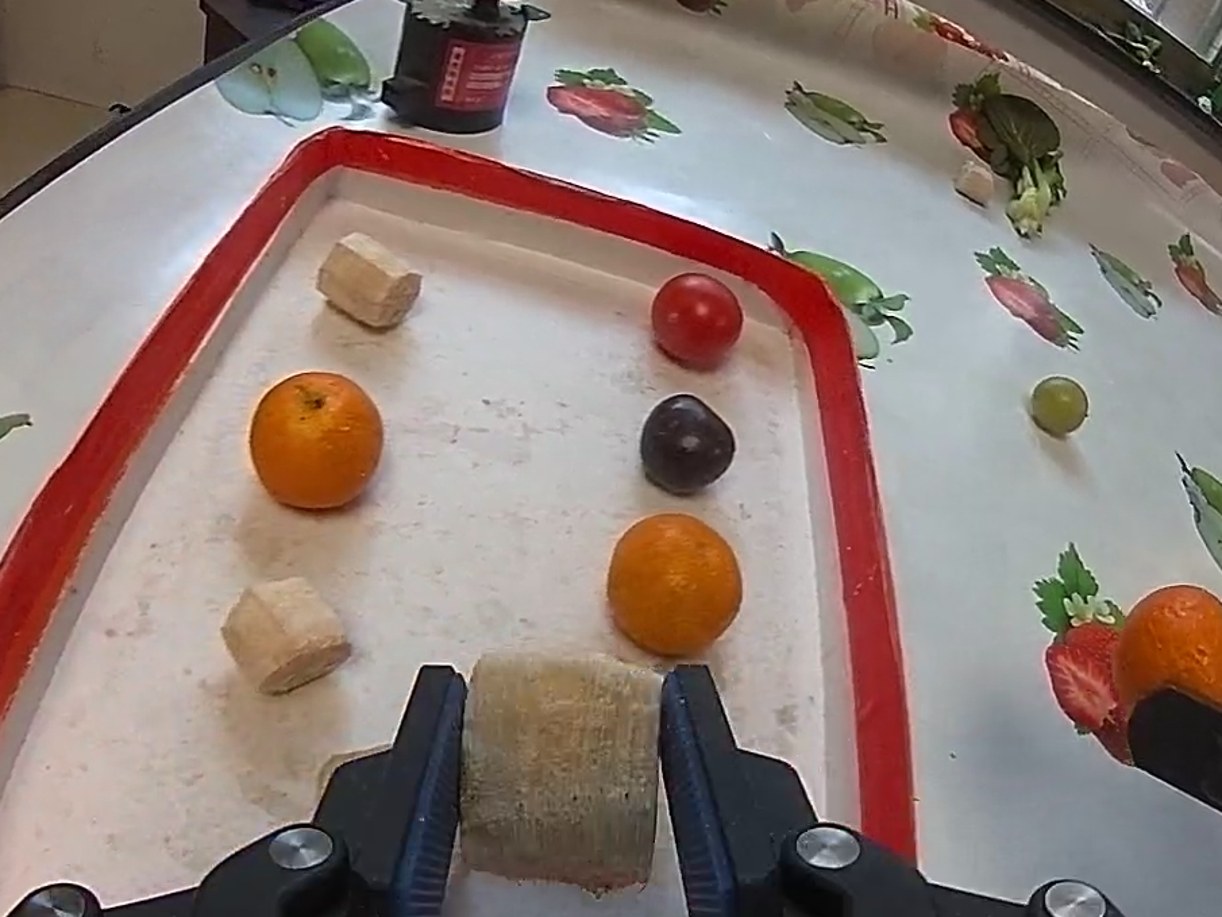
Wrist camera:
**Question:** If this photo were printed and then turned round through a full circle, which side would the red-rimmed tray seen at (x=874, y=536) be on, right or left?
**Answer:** right

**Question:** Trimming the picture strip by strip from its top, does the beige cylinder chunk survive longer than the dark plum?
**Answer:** yes

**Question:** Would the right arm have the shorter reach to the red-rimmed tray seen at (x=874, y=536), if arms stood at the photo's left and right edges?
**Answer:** yes

